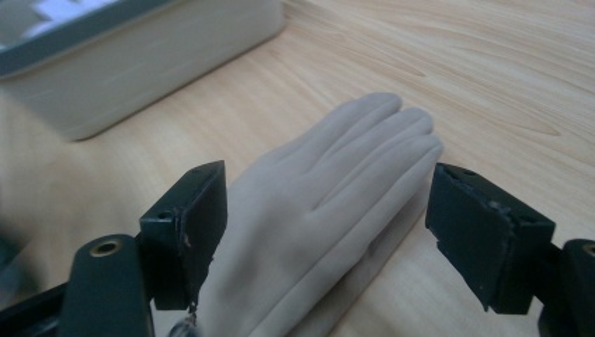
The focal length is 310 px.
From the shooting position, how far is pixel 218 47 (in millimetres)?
289

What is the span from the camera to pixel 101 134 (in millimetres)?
273

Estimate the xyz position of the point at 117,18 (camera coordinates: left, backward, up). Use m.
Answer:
(0.132, -0.222, 0.110)

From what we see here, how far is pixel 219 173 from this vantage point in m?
0.095

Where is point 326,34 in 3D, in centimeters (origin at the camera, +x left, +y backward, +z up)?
(-3.0, -30.9, 13.6)

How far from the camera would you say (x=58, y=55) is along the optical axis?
8.43 inches

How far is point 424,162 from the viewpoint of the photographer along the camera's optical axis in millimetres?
129

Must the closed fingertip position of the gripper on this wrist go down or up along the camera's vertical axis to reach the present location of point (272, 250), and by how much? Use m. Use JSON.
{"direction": "down", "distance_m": 0.028}

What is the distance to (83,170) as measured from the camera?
0.247m

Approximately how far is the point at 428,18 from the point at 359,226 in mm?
261

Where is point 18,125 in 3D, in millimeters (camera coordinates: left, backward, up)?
(280, -305, 43)

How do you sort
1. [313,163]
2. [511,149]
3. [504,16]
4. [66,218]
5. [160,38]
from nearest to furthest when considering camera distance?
[313,163] → [511,149] → [66,218] → [160,38] → [504,16]

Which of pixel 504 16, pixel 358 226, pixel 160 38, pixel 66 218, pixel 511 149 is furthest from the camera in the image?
pixel 504 16

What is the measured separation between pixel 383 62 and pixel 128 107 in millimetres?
230

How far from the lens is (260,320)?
115mm

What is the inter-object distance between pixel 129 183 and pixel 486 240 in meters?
0.232

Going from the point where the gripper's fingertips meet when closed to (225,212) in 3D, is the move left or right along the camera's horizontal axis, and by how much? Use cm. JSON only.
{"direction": "left", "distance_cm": 3.2}

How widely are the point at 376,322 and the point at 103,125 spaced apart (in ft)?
0.874

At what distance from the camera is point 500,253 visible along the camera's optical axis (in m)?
0.069

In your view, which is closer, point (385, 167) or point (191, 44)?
point (385, 167)

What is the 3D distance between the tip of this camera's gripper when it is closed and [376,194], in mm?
30

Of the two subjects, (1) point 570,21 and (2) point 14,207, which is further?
(1) point 570,21

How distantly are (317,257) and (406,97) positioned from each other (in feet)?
0.529

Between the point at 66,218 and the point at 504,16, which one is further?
the point at 504,16

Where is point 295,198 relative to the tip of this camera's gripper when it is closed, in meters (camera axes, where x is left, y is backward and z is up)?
(0.010, -0.031, -0.008)

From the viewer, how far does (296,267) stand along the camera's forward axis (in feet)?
0.406

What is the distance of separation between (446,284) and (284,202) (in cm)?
9.0
